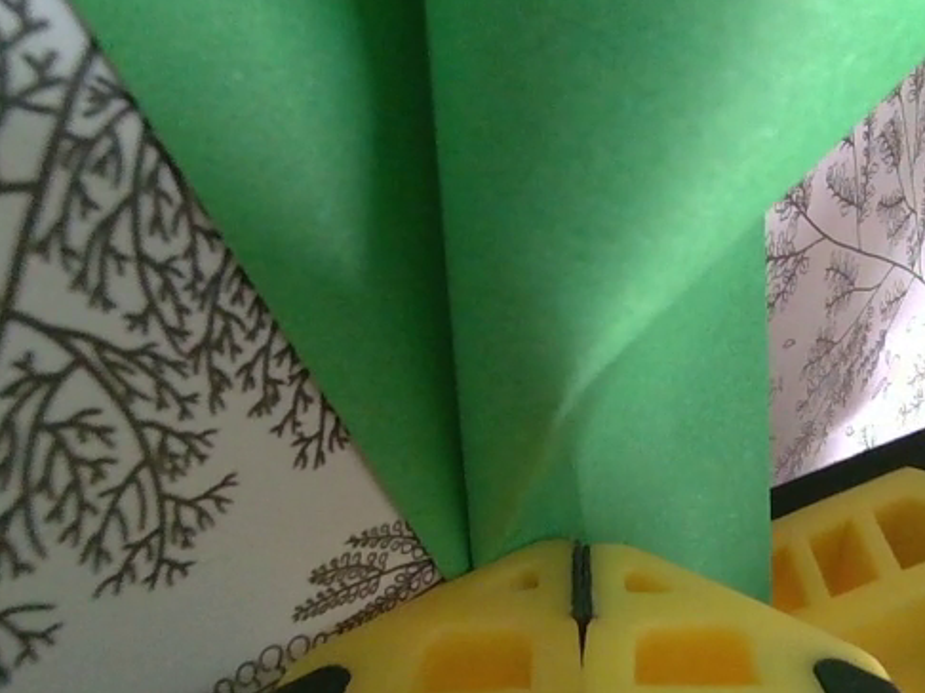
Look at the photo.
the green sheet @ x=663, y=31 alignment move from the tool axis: 1 centimetre right; 7 centimetres up
